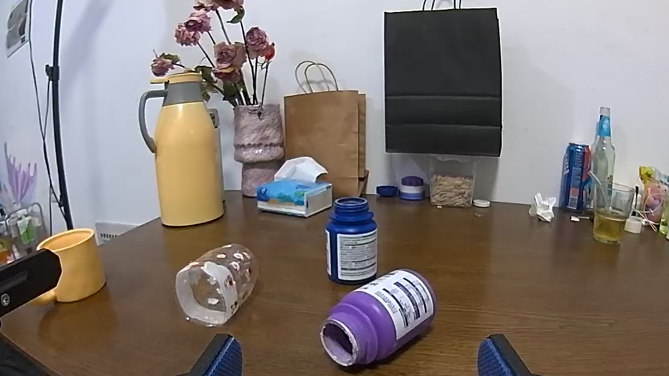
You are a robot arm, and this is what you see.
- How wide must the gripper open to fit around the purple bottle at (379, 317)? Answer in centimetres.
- It's about 6 cm across.
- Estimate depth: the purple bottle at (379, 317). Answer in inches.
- Roughly 11 in from the viewpoint.
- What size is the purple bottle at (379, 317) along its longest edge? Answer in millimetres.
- It's 109 mm long.
